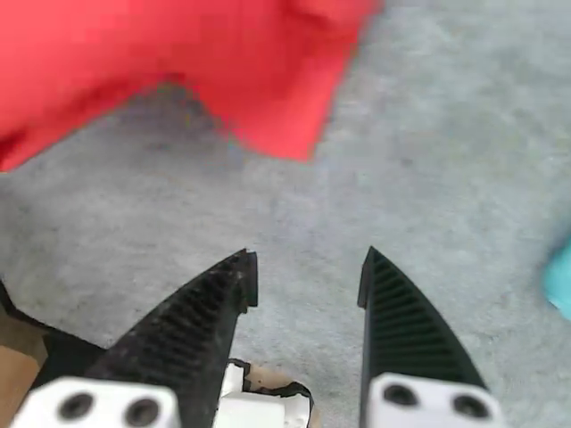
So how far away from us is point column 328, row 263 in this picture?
About 21 centimetres

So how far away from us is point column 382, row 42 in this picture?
About 14 centimetres

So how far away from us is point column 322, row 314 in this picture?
About 23 centimetres

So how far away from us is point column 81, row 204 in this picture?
About 19 centimetres

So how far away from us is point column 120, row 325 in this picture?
About 25 centimetres

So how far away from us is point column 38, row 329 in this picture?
About 25 centimetres

